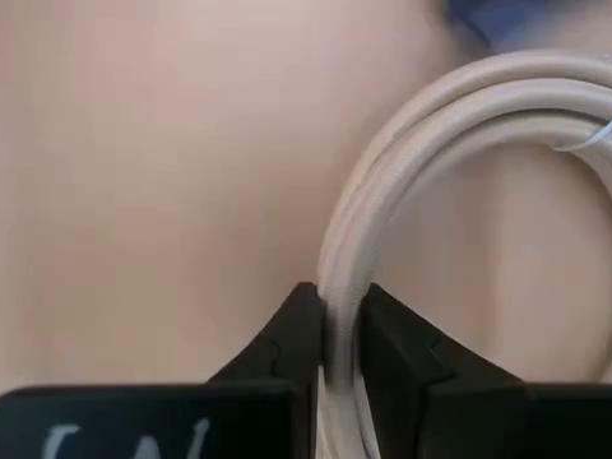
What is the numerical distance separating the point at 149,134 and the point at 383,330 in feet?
0.25

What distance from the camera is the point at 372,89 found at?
11.5cm

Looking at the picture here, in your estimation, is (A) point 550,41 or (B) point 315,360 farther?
(A) point 550,41

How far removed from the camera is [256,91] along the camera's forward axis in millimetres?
110

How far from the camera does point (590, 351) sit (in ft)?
0.42

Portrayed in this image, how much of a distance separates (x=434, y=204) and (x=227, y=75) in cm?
6.6

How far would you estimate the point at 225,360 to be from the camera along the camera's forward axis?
0.386ft

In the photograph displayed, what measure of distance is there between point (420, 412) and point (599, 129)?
8.5 centimetres

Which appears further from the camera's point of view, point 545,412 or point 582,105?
point 582,105

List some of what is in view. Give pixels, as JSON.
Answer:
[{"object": "beige cable coil", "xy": [491, 83]}]

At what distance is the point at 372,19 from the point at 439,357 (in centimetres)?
9.1

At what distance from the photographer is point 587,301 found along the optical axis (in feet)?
0.41

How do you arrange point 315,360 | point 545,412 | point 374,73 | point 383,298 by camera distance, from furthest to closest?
1. point 374,73
2. point 383,298
3. point 315,360
4. point 545,412

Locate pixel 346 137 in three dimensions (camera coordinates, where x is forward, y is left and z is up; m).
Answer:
(0.115, -0.011, 0.026)

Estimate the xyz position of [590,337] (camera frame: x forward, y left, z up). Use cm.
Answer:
(12.7, -8.8, -3.3)

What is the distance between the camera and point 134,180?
0.352ft

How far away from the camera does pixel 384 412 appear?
0.08m

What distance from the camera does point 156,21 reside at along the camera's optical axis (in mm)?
103
